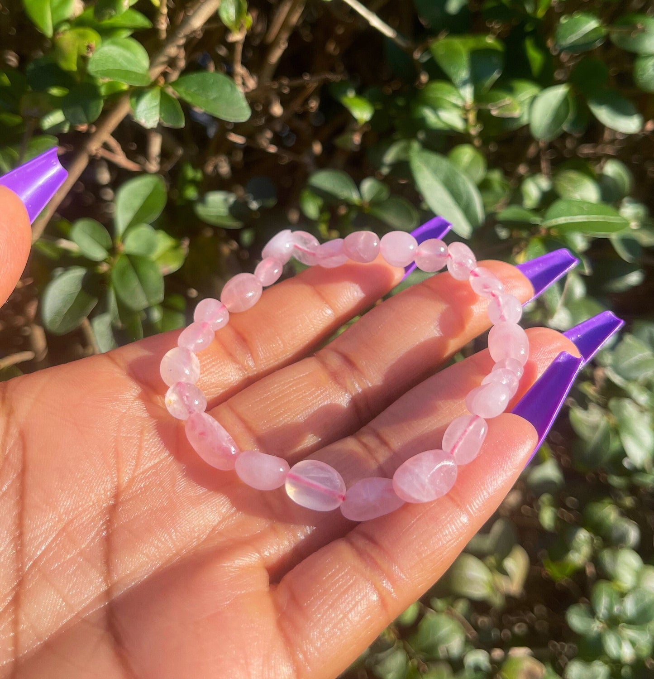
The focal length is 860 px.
I'm wondering whether the translucent pink stone near (425, 477) is less wide than 2 cm. Answer yes or no. Yes
Is the rose quartz bracelet near (321, 474)'s width bigger than 10 cm? Answer yes or no. No
What is the depth value of the translucent pink stone near (425, 477)? [cm] That's 16.0 cm.
